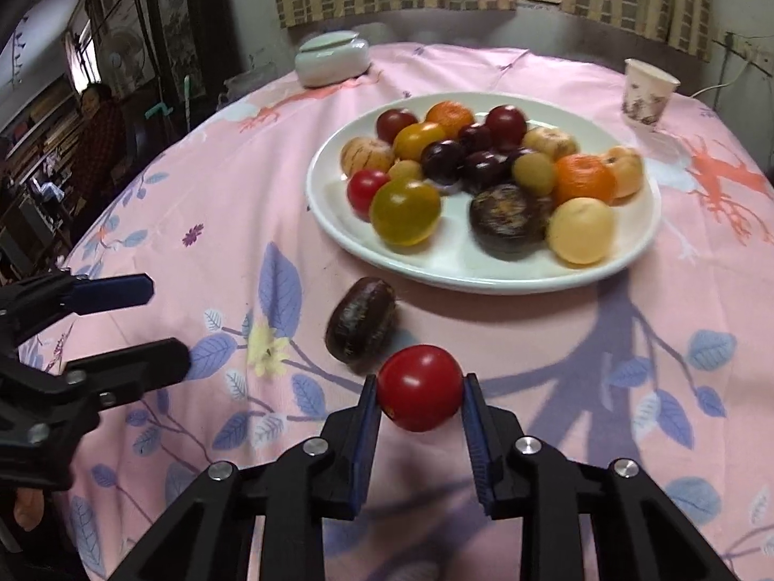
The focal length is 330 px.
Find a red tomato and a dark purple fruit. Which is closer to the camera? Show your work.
Red tomato: at (419, 387), depth ≈ 10.4 cm
Dark purple fruit: at (361, 326), depth ≈ 13.8 cm
Comparison: 10.4 < 13.8
Closer to the camera: red tomato
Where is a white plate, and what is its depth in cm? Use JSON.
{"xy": [637, 243], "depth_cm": 15.1}
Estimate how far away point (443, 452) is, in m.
0.13
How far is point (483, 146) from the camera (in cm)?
23.1
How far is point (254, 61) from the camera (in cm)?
113.6
